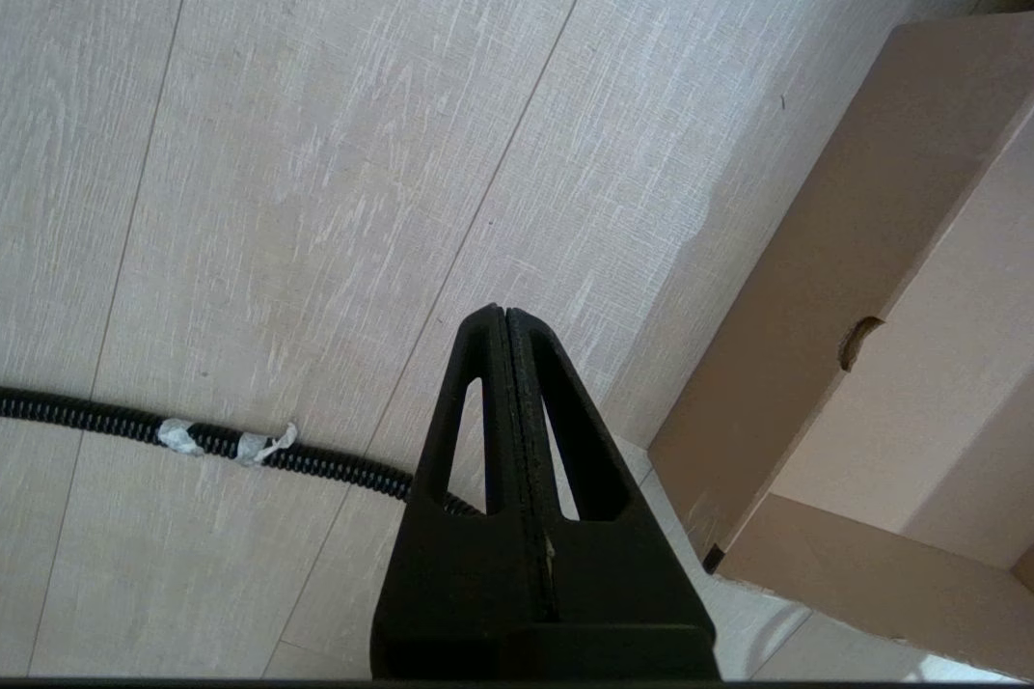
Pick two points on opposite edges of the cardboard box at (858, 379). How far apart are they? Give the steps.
True size ≈ 31.2 cm
Edges: (858, 91), (858, 627)
Size in pixels = 627 - 91 = 536 px
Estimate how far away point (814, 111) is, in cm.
37.7
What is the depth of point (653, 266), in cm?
41.8
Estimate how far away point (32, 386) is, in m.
0.480
